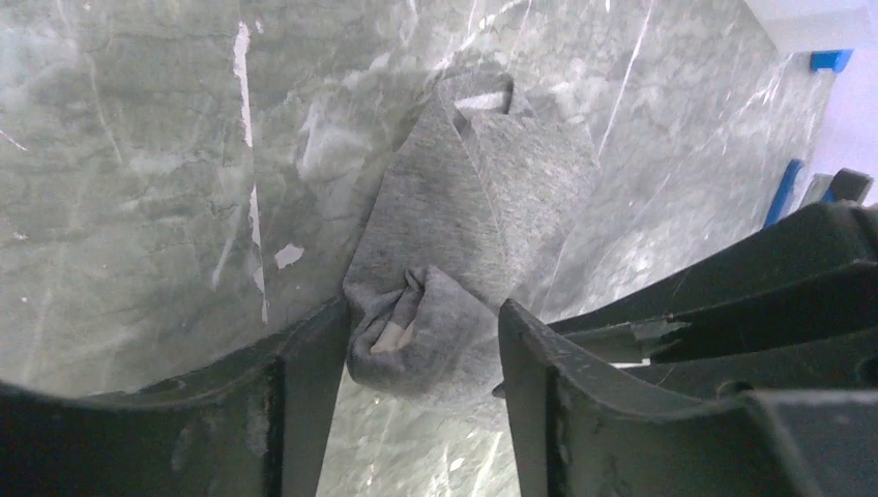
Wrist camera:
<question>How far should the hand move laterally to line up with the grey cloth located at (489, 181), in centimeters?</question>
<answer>2.4cm to the right</answer>
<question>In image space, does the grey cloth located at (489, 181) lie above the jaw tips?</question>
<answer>yes</answer>
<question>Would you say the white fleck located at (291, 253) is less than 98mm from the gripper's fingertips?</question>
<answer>yes</answer>
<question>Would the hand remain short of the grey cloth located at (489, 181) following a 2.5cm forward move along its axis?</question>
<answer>yes</answer>
